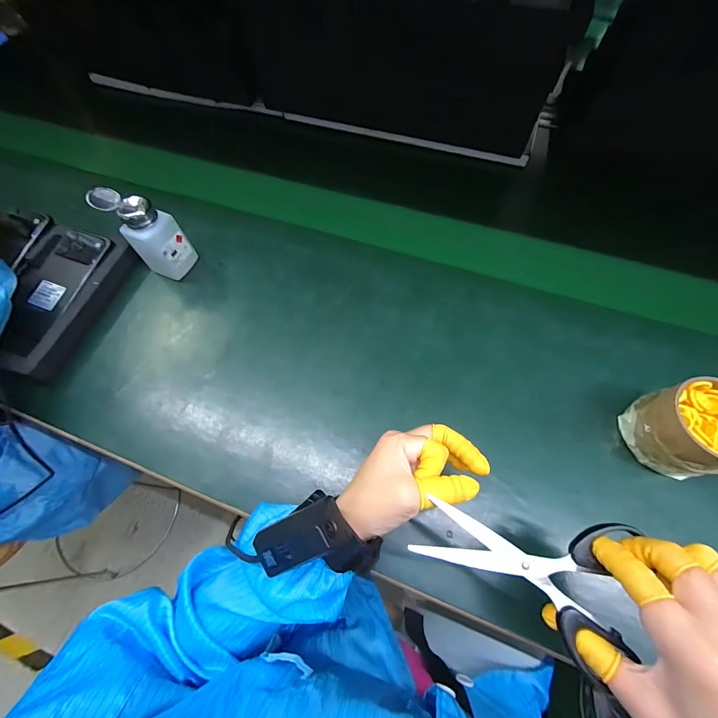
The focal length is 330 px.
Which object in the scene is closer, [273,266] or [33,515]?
[273,266]

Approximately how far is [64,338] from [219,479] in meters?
0.27

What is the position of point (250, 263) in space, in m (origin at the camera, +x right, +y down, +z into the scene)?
(-0.157, -0.140, 0.484)

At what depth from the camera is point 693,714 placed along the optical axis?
0.18 metres

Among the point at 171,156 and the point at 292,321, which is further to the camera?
the point at 171,156

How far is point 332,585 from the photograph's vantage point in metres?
0.26

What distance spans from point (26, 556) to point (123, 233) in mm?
1001

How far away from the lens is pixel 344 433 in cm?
37.2

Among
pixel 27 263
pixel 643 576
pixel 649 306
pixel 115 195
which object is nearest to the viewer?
pixel 643 576

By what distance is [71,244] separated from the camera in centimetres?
44.0

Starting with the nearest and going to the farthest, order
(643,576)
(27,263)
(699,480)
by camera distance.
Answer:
(643,576), (699,480), (27,263)

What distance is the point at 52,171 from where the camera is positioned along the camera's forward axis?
50.1cm

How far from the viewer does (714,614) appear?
187mm

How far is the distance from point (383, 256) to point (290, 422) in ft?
0.86

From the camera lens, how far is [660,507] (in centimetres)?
33.6

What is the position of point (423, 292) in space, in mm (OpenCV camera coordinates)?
(88, -91, 453)

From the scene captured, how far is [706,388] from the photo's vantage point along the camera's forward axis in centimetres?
31.6

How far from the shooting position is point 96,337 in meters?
0.42

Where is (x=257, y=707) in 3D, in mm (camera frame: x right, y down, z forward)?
(-64, 222, 212)

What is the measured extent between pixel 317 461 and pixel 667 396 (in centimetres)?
35.2

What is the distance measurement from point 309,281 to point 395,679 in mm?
463

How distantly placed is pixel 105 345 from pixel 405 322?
1.254 ft

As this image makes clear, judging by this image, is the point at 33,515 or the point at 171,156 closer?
the point at 171,156
